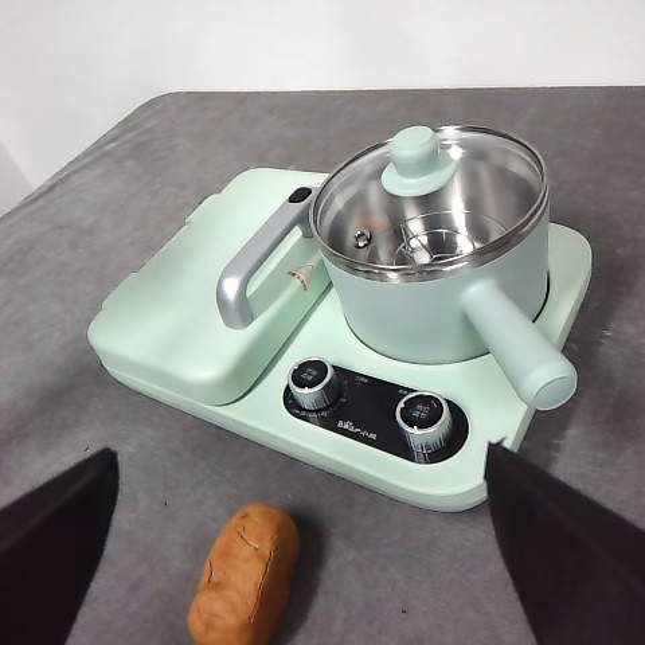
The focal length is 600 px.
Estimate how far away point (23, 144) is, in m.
1.500
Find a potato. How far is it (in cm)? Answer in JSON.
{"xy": [246, 571], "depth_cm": 36.6}
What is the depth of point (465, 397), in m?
0.397
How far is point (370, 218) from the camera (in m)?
0.421
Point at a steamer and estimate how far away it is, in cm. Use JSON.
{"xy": [440, 274], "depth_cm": 36.3}
